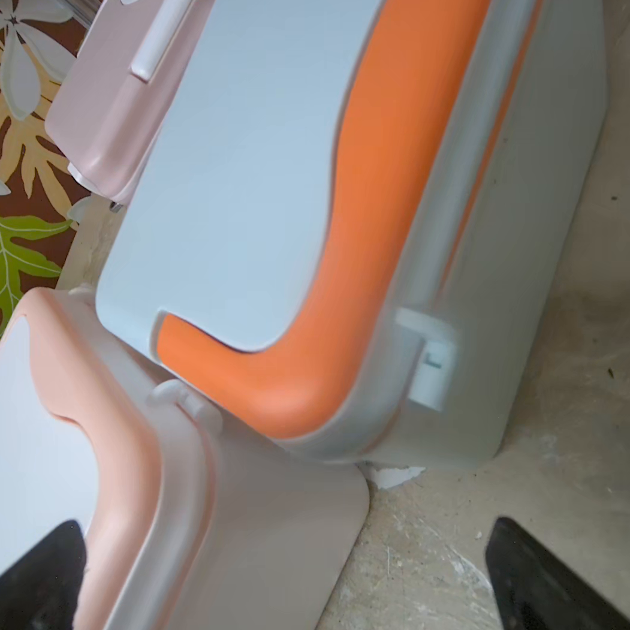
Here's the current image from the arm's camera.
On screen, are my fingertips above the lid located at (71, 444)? no
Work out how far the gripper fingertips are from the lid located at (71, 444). 11.4 cm
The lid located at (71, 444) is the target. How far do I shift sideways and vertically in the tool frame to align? left: 8.8 cm / down: 3.3 cm
